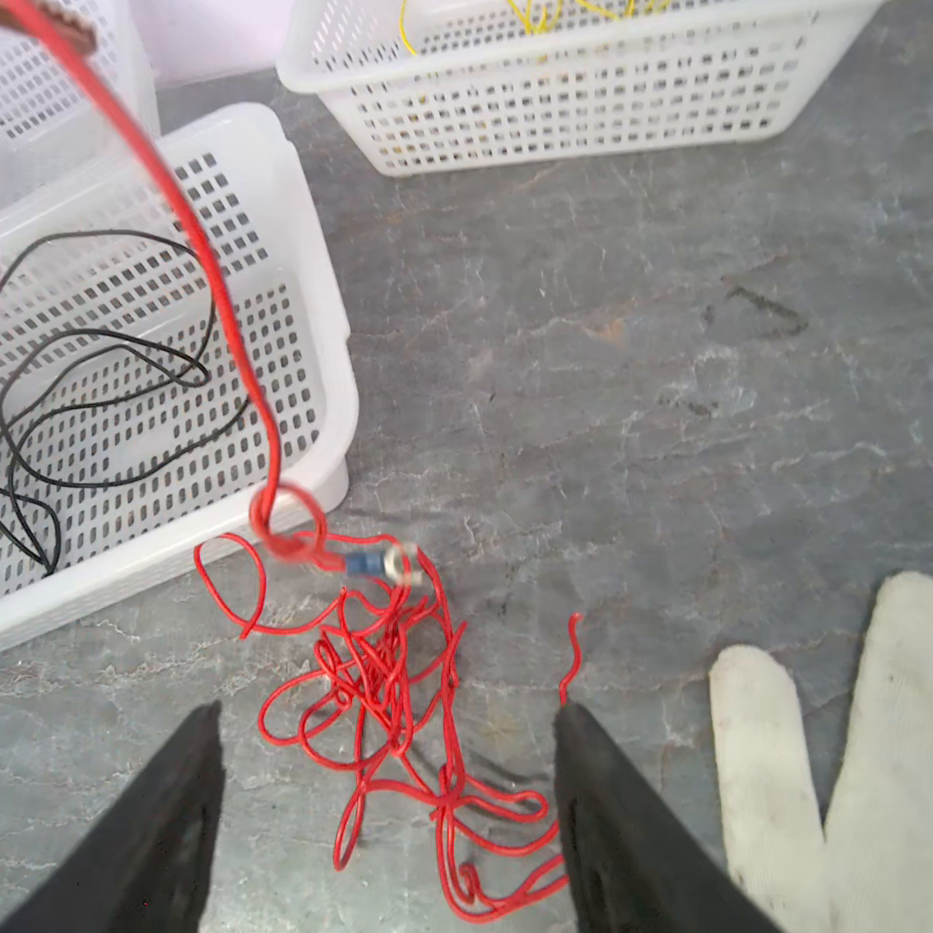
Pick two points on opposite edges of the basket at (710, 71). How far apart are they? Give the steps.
Real span ≈ 31.6 cm
Opposite edges: (278, 60), (837, 60)
Span in pixels = 837 - 278 = 559 px
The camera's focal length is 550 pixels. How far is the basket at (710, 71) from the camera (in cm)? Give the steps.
Distance from the camera = focal length · real span / span in pixels = 550 · 31.6 / 559 = 31.1 cm
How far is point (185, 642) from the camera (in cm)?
31.9
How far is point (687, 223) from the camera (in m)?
0.342
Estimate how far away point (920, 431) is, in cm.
25.9
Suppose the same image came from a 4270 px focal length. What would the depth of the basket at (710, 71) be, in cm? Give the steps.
Distance from the camera = focal length · real span / span in pixels = 4270 · 31.6 / 559 = 241.4 cm
